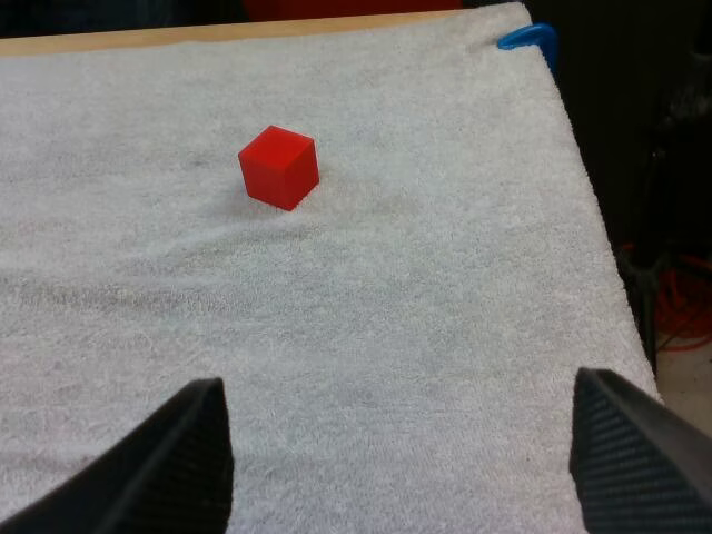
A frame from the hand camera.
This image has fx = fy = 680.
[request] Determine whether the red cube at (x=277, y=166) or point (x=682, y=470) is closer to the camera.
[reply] Point (x=682, y=470) sits closer.
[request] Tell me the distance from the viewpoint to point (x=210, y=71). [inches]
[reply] Depth: 24.8 in.
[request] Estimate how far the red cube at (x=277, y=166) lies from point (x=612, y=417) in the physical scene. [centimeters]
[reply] ~39.0 cm
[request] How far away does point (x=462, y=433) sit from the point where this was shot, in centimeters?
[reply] Its depth is about 35.7 cm.
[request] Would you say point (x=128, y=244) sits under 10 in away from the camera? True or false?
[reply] False
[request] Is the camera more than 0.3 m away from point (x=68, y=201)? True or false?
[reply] True
